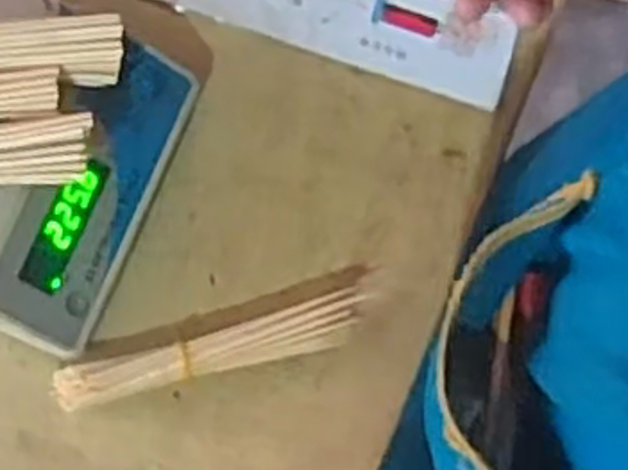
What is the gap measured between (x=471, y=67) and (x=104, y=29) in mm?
256

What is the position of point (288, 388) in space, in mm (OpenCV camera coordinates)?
(-16, 90, 643)

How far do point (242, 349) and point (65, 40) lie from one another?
0.203 meters

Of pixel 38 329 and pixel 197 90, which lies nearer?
pixel 38 329

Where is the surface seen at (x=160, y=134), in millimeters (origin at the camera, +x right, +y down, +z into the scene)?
(-92, -60, 639)

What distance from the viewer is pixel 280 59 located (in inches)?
27.63

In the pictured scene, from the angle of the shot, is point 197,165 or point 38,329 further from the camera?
point 197,165

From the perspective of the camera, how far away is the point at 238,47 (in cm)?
69.6

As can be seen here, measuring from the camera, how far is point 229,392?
0.638 metres

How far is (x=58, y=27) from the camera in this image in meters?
0.571

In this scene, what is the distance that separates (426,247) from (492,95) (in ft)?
0.363

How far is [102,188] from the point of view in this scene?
623 mm

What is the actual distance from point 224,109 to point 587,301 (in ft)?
0.951

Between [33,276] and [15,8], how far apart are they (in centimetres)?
15.6

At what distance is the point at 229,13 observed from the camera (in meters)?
0.700

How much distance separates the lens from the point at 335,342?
64.9 centimetres

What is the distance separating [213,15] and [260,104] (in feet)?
0.216

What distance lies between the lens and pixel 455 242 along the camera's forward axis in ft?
2.272

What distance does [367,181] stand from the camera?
697mm

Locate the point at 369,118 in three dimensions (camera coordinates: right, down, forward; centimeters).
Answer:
(3.3, -7.4, 70.7)
